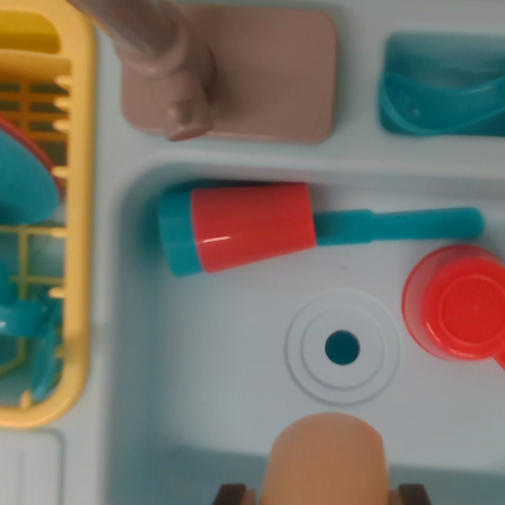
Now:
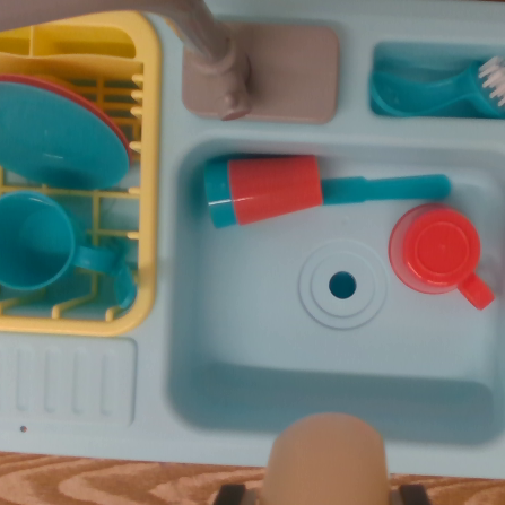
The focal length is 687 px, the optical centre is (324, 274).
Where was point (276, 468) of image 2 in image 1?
moved
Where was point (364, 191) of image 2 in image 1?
[371, 229]
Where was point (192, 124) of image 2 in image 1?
[139, 143]
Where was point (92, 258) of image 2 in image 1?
[9, 319]
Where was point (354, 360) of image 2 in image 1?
hidden
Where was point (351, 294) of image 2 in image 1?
[354, 359]
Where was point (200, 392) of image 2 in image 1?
[155, 490]
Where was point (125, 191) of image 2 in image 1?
[62, 226]
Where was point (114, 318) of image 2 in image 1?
[33, 404]
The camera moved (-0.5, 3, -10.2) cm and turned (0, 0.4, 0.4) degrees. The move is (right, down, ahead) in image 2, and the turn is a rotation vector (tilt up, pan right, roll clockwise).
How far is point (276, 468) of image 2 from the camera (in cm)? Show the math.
Match in image 1: it moved, so can't triangulate
Depth ≈ 15.8 cm
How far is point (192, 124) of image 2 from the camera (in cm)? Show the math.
Match in image 1: (139, 143)
Lens distortion: small
Corrected for the turn = (139, 143) rotated by (0, -0.4, -0.4) degrees = (133, 144)
Parallax in x = 133 - 192 = -59 px
Pixels from centre = 133 - 324 = -191 px
Depth = (focal length × move right - pixels from centre × move ahead) / parallax = (687 × (-0.5) - (-191) × (-10.2)) / (-59) = (-343.5 - 1948.2) / (-59) = -2291.7 / (-59) = 38.8 cm
